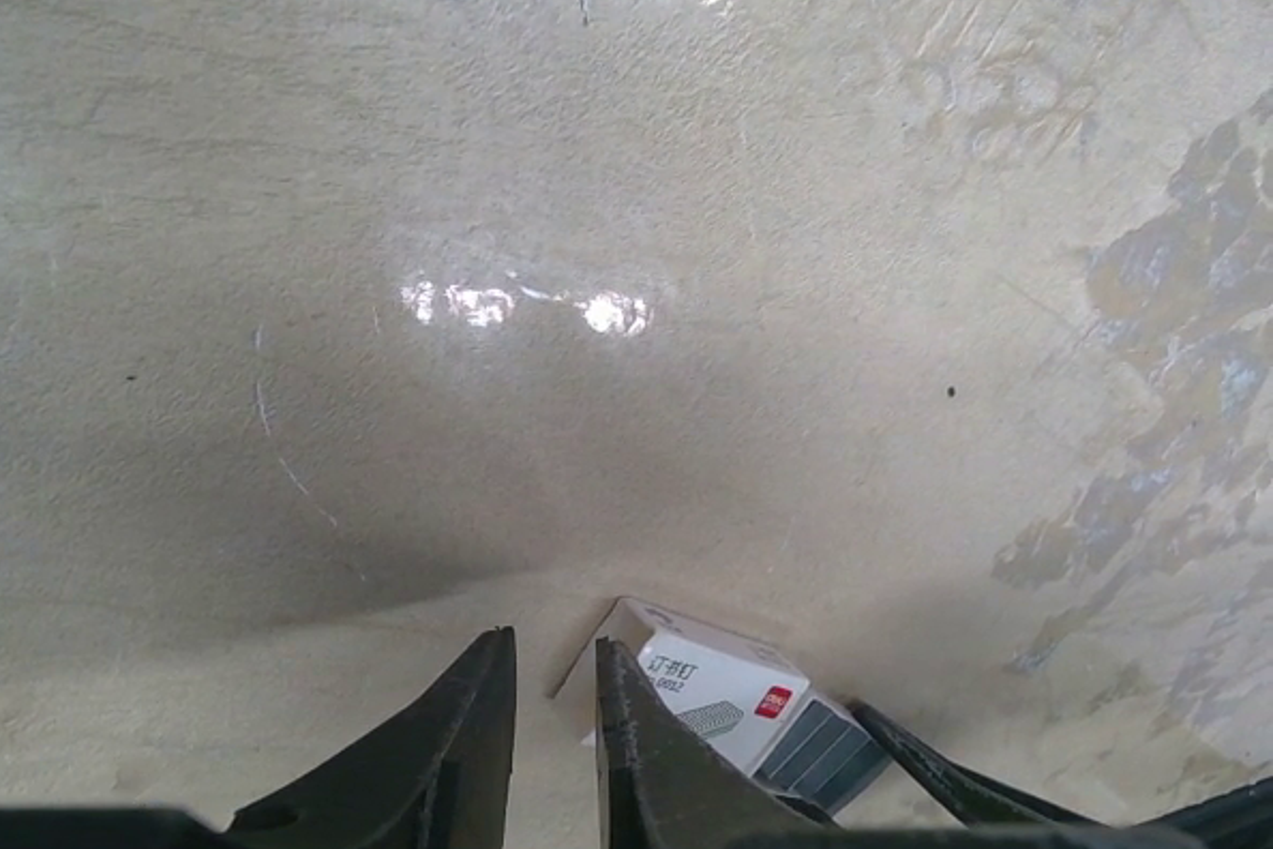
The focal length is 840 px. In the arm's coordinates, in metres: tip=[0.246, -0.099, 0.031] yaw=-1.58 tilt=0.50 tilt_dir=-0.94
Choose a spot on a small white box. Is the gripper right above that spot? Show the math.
Small white box: pixel (727, 684)
Where the gripper would land: (513, 579)
Gap right in the image ≈ 0.044 m
Gap up in the image ≈ -0.033 m
Image right, in the arm's axes = (cos(yaw), sin(yaw)) = (cos(-1.58), sin(-1.58)) = (-0.009, -1.000)
Image up, in the arm's axes = (-sin(yaw), cos(yaw)) = (1.000, -0.009)
Move = gap right × image right + gap up × image up = 0.044 × (-0.009, -1.000) + (-0.033) × (1.000, -0.009) = (-0.033, -0.044) m
New position = tip + move = (0.246, -0.099) + (-0.033, -0.044) = (0.213, -0.143) m
Distance to move = √((-0.033)² + (-0.044)²) = 0.055 m
Lined up (within 0.02 m)? 0.055 ≥ 0.02, so no
